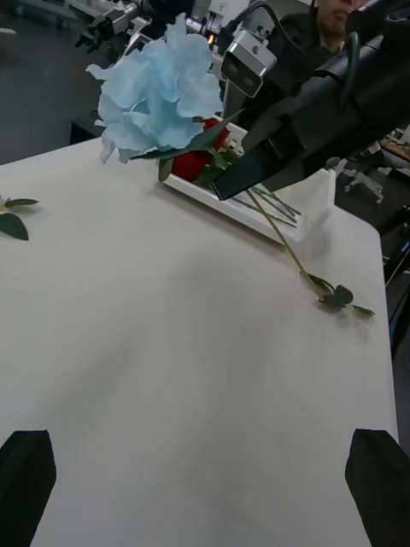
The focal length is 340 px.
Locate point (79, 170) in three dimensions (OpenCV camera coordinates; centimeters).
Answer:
(-23.7, -19.9, 64.2)

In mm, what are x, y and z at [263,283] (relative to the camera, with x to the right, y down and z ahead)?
(103, 16, 575)

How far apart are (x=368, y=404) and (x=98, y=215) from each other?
0.49 m

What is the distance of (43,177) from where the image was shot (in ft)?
1.91

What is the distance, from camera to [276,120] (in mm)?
289

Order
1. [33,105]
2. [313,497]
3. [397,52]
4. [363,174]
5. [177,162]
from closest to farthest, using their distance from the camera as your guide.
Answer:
1. [397,52]
2. [313,497]
3. [177,162]
4. [33,105]
5. [363,174]

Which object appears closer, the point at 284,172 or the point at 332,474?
the point at 284,172

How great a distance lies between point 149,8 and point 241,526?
7.917 feet

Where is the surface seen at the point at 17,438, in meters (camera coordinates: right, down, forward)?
(-0.053, 0.048, 0.095)

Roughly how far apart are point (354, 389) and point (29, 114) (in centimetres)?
276.7

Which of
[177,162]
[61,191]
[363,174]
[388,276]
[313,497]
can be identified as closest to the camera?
[313,497]

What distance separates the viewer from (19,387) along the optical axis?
31.5 cm

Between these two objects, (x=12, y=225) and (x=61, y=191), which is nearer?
(x=12, y=225)

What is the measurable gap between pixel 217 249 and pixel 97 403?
0.35 metres

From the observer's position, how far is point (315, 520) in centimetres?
31.8

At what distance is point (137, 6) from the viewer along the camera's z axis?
1979mm

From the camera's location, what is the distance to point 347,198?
353.3cm

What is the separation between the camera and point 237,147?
2.772 feet

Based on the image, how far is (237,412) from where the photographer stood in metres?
0.38

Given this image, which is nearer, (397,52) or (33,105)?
(397,52)

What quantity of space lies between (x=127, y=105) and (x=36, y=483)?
0.752 ft

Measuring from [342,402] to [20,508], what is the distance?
436 millimetres

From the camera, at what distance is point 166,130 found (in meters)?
0.23
